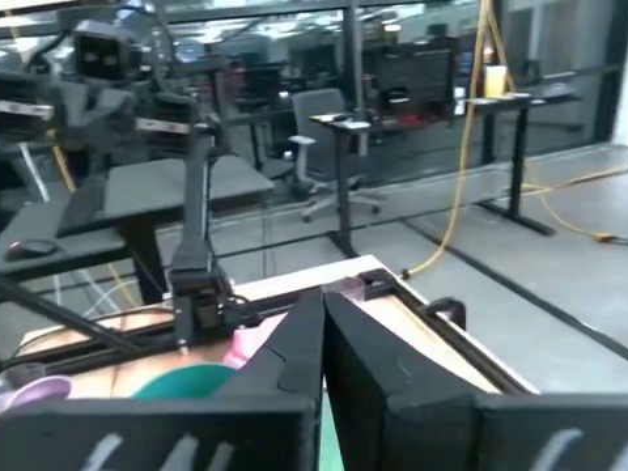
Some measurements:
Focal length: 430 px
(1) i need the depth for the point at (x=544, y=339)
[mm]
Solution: Its depth is about 2149 millimetres.
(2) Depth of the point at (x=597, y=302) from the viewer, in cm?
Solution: Somewhere near 241 centimetres.
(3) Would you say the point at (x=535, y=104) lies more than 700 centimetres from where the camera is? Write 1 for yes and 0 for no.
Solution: 0
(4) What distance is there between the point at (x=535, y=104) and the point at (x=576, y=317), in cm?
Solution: It's about 147 centimetres.
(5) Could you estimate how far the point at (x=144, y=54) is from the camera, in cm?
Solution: The point at (x=144, y=54) sits about 42 centimetres away.
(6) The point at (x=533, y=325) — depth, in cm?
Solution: I'd estimate 226 centimetres.
